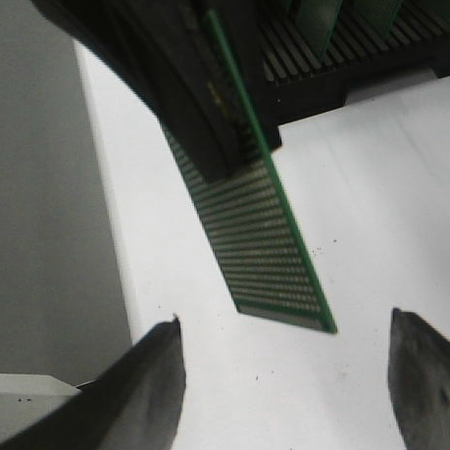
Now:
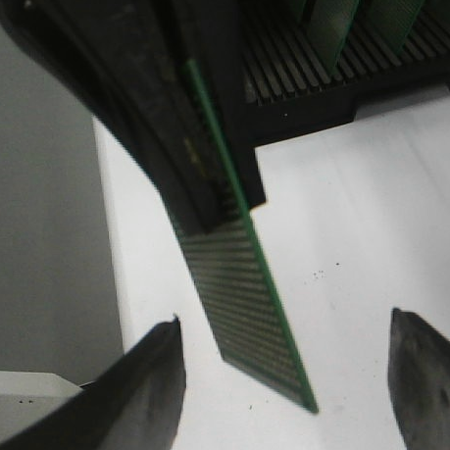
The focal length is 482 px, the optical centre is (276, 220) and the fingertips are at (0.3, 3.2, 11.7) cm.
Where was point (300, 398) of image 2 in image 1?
[319, 322]
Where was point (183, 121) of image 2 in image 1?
[206, 65]
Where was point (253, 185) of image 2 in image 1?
[270, 128]
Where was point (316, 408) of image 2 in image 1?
[334, 328]
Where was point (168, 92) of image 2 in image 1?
[191, 39]
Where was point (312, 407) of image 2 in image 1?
[330, 327]
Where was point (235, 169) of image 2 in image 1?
[254, 111]
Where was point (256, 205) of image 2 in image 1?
[274, 148]
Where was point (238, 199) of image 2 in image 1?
[258, 139]
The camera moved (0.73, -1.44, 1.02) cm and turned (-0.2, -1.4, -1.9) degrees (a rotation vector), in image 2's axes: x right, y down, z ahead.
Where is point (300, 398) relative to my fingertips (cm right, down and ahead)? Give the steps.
Same point in image 1: (319, 322)
Lens distortion: small
With the camera's turn undone = (319, 322) rotated by (0.2, 1.4, 1.9) degrees = (327, 322)
Shift in y = 322 - 398 = -76 px
Pixels from centre = 322 - 220 = 102 px
Depth = (focal length * move down - pixels from centre * move ahead) / shift = (482 * (-1.44) - 102 * 1.02) / (-76) = (-694.08 - 104.04) / (-76) = -798.12 / (-76) = 10.5 cm
Right of the camera = (x - centre x) * depth / focal length = (300 - 276) * 10.5 / 482 = 0.5 cm
Down from the camera = (y - centre y) * depth / focal length = (398 - 220) * 10.5 / 482 = 3.9 cm
Offset = (right, down, depth) - fingertips = (0.5, 3.9, 10.5) - (0.3, 3.2, 11.7) = (0.2, 0.7, -1.2) cm
Between the fingers? yes
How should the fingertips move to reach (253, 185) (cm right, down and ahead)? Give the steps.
Same point in image 1: (270, 128)
Lens distortion: small
With the camera's turn undone = (270, 128) rotated by (0.2, 1.4, 1.9) degrees = (285, 126)
Shift in y = 126 - 185 = -59 px
Pixels from centre = 126 - 220 = -94 px
Depth = (focal length * move down - pixels from centre * move ahead) / shift = (482 * (-1.44) - (-94) * 1.02) / (-59) = (-694.08 - (-95.88)) / (-59) = -598.2 / (-59) = 10.1 cm
Right of the camera = (x - centre x) * depth / focal length = (253 - 276) * 10.1 / 482 = -0.5 cm
Down from the camera = (y - centre y) * depth / focal length = (185 - 220) * 10.1 / 482 = -0.7 cm
Offset = (right, down, depth) - fingertips = (-0.5, -0.7, 10.1) - (0.3, 3.2, 11.7) = (-0.8, -3.9, -1.6) cm
Between the fingers? no
